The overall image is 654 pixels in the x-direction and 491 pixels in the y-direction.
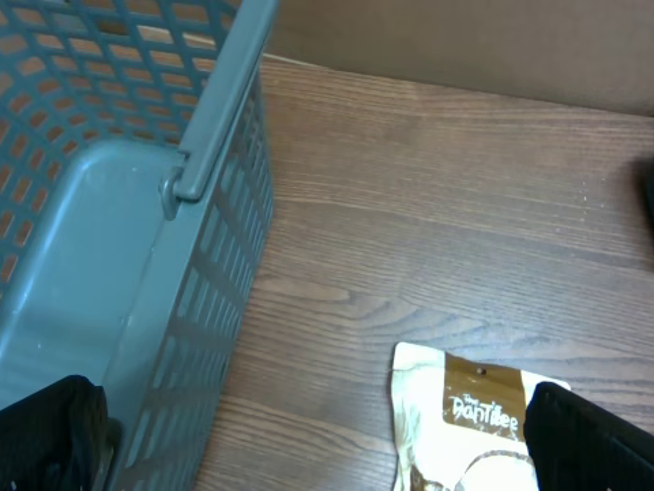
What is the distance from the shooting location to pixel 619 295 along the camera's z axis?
422mm

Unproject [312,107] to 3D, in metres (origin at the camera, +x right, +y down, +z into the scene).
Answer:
(-0.017, -0.157, 0.504)

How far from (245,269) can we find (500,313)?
0.241 m

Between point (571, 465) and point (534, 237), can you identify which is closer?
point (571, 465)

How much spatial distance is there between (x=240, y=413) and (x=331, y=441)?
87 mm

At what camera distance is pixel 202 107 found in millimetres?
183

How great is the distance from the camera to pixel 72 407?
8.5 centimetres

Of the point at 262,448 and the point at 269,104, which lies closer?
the point at 262,448

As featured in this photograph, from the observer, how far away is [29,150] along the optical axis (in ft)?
1.273

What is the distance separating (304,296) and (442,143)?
0.724 feet

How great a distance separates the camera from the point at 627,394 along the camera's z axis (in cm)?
39.5

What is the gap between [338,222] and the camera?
458 mm

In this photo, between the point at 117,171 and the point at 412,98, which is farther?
the point at 412,98

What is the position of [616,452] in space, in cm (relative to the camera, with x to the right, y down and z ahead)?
(4.6, 3.3, 7.1)

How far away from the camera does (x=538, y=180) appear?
46.2cm

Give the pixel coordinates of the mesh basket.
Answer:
(211, 123)

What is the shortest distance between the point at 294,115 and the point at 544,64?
0.858 feet

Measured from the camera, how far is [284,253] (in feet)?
1.477
